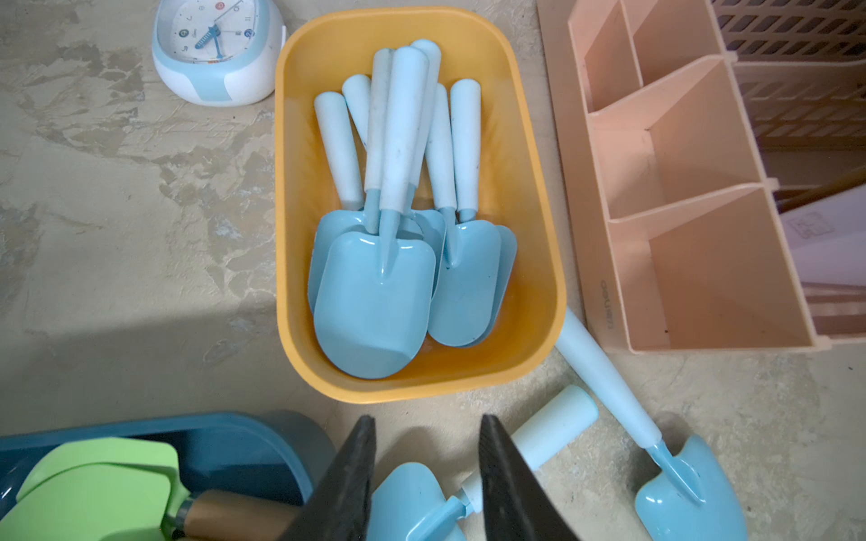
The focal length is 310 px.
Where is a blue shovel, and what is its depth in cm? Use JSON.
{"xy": [371, 312], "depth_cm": 19.7}
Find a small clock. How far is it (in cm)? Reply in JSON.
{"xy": [218, 42], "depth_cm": 24.9}
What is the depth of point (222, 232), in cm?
24.4
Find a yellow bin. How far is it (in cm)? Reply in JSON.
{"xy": [329, 51], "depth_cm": 22.9}
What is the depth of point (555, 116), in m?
0.278
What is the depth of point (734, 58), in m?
0.187
